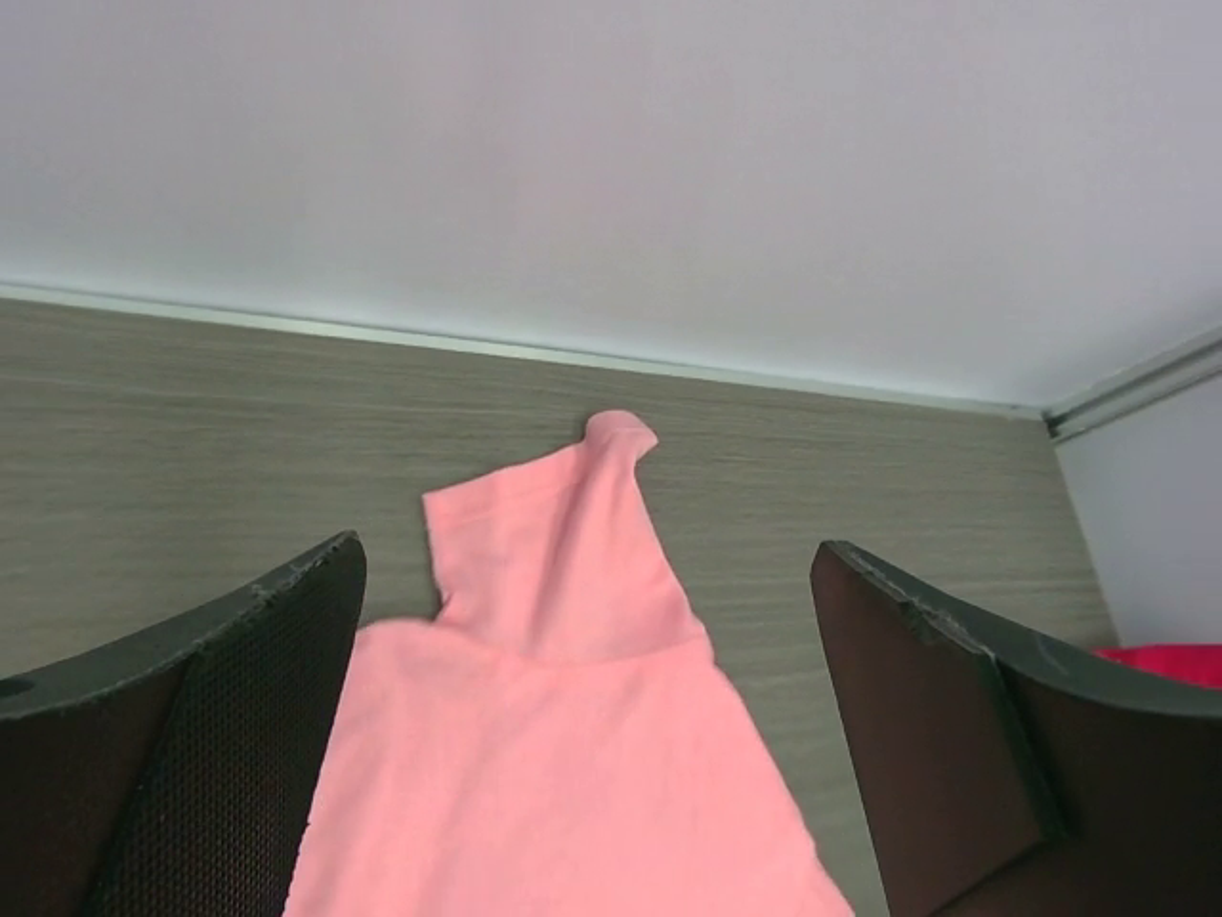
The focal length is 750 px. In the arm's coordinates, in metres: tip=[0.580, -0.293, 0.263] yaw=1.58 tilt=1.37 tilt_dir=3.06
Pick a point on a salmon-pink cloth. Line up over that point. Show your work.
Salmon-pink cloth: at (545, 753)
Spot straight below the gripper: (391, 720)
Offset right in the picture ≈ 0.076 m
Offset up in the picture ≈ -0.012 m
Picture right, in the arm's axes = (cos(yaw), sin(yaw)) = (cos(1.58), sin(1.58)) = (-0.009, 1.000)
Picture up, in the arm's axes = (-sin(yaw), cos(yaw)) = (-1.000, -0.009)
Move = offset right · picture right + offset up · picture up = 0.076 · (-0.009, 1.000) + (-0.012) · (-1.000, -0.009) = (0.011, 0.076) m
Target = tip + move = (0.580, -0.293) + (0.011, 0.076) = (0.591, -0.217) m
Distance to move = √(0.011² + 0.076²) = 0.077 m
Lined up to begin with (within 0.02 m)? 0.077 ≥ 0.02, so no
